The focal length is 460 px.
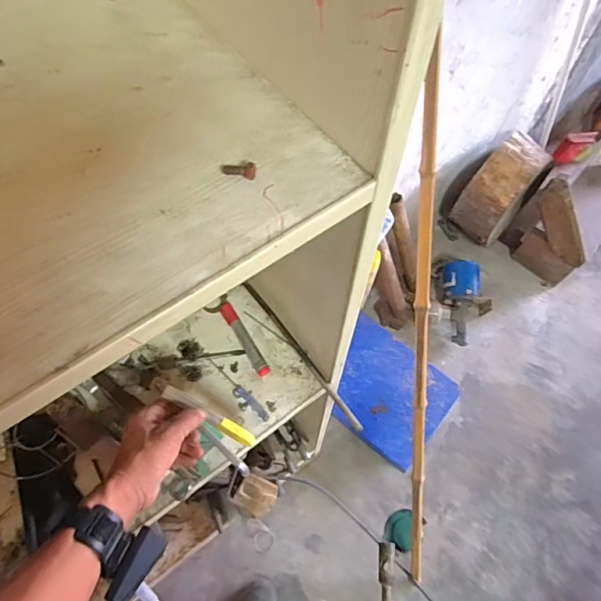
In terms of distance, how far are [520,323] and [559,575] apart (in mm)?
811

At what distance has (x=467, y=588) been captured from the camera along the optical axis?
4.187 feet

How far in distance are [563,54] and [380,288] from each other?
0.94m

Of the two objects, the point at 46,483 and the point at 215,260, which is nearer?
the point at 215,260

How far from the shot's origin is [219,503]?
1177 mm

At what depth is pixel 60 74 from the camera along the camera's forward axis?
341mm

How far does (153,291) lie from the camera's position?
25.4cm

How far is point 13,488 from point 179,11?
2.042 ft

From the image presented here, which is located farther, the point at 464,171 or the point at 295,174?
the point at 464,171

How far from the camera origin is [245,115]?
1.046 ft

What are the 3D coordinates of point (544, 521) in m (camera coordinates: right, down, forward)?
(0.755, 0.683, 1.401)

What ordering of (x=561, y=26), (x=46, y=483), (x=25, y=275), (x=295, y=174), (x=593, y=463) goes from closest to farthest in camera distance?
(x=25, y=275)
(x=295, y=174)
(x=46, y=483)
(x=561, y=26)
(x=593, y=463)

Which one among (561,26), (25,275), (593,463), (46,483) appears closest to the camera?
(25,275)

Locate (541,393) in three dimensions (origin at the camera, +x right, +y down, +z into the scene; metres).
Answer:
(0.832, 0.321, 1.572)

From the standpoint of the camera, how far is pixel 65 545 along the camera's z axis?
0.41m

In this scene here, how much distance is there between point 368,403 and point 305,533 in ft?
1.34

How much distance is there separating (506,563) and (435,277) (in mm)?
948

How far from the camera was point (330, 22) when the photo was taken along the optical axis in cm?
24.6

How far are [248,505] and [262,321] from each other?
25.75 inches

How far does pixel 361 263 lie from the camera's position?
38.4 cm

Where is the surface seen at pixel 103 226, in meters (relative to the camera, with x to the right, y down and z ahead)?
(-0.119, -0.044, 0.276)

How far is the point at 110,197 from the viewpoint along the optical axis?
0.28m
